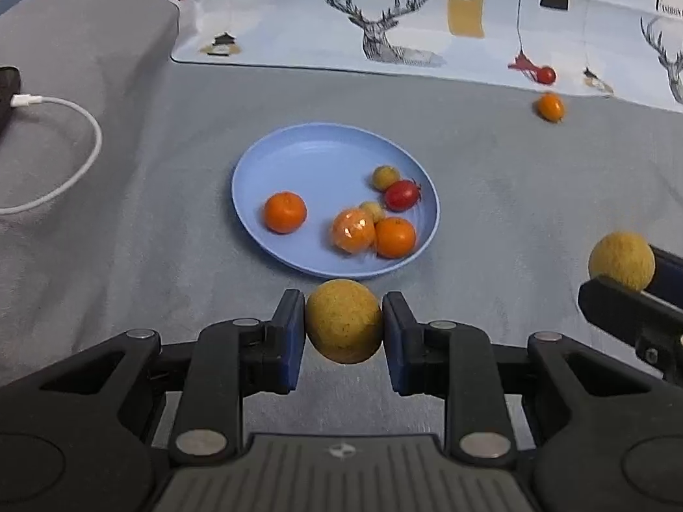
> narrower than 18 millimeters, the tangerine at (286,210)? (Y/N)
N
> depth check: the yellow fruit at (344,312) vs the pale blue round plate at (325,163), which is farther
pale blue round plate
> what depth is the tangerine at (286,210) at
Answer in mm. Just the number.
414
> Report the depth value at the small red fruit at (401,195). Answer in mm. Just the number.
459
